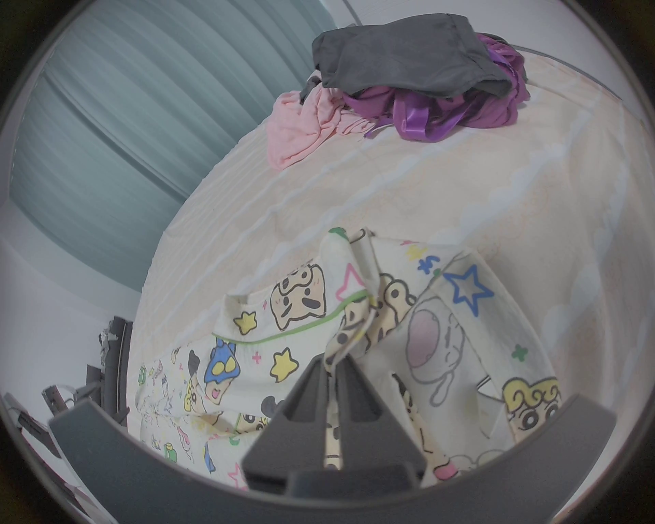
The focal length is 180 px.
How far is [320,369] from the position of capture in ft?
0.23

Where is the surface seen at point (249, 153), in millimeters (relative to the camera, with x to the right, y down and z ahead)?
(-249, -352, 484)

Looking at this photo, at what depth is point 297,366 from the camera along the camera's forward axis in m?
0.10

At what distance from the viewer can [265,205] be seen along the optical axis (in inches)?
9.05

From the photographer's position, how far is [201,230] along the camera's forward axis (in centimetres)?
37.0

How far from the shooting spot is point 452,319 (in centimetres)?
7.8

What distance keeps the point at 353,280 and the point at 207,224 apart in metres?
0.41

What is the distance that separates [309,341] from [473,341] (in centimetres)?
8.9

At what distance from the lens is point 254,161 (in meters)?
0.39

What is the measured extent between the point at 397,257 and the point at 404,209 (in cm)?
4.4

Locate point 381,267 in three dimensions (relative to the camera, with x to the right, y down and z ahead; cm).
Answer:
(3.2, 0.3, 10.1)

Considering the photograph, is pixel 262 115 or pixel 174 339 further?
pixel 262 115

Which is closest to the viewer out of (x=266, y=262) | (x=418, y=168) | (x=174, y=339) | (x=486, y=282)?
(x=486, y=282)

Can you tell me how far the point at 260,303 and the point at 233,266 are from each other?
0.10m

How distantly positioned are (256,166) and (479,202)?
1.359 ft

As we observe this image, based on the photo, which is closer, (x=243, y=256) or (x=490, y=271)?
(x=490, y=271)

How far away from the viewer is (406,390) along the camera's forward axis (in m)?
0.07

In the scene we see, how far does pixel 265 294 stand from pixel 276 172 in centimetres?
22.3

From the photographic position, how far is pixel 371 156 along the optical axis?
6.54 inches

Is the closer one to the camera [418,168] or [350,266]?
[350,266]

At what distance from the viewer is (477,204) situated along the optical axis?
0.303 ft

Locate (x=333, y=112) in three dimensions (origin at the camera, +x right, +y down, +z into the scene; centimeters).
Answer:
(1.1, -24.6, 23.6)

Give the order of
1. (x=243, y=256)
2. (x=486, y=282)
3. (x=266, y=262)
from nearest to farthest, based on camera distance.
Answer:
(x=486, y=282) < (x=266, y=262) < (x=243, y=256)
